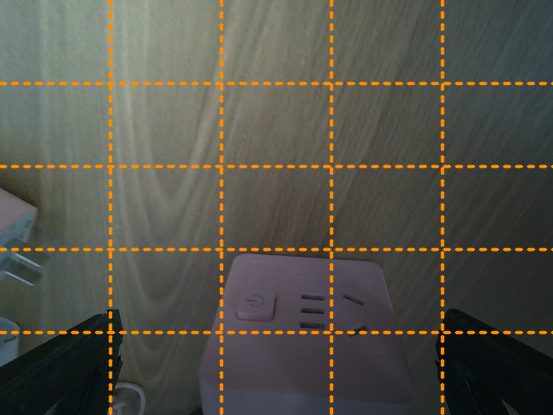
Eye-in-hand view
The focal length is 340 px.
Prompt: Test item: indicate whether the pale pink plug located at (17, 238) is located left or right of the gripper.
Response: Left

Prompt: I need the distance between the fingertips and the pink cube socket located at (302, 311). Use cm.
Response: 1.9 centimetres

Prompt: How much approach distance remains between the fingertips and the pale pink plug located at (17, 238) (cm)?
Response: 4.9 centimetres

